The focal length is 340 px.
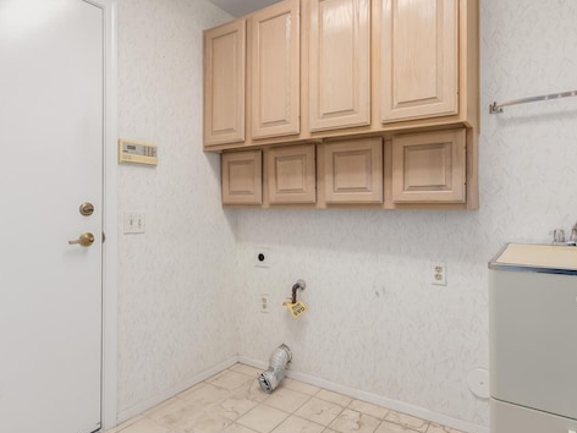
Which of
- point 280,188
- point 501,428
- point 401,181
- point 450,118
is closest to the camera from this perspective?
point 501,428

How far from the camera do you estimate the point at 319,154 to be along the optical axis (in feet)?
6.55

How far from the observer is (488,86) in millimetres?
1621

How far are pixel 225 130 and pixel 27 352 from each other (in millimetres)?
1521

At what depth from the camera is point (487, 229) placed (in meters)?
1.66

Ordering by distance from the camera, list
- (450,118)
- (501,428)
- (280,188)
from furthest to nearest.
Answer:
(280,188) → (450,118) → (501,428)

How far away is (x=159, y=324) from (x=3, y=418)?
751 mm

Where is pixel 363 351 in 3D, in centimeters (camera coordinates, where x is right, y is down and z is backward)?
(46, 81, -207)

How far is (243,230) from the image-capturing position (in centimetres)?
260

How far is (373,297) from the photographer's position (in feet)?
6.65

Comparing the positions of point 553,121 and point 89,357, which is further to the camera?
point 89,357

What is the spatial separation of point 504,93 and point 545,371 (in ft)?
4.12

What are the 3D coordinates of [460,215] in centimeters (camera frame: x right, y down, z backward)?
(90, -1, -173)

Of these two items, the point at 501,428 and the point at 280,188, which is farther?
the point at 280,188

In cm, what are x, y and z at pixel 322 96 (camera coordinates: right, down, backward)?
(18, -65, -177)

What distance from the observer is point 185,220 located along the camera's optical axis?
2.24m

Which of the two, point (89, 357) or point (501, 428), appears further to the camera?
point (89, 357)

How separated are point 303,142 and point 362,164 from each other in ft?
1.31

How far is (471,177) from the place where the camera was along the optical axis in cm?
156

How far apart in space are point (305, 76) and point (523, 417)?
173 cm

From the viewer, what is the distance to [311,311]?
2.27 metres

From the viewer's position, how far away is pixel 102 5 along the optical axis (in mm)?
1747

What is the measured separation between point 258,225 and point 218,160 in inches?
21.9
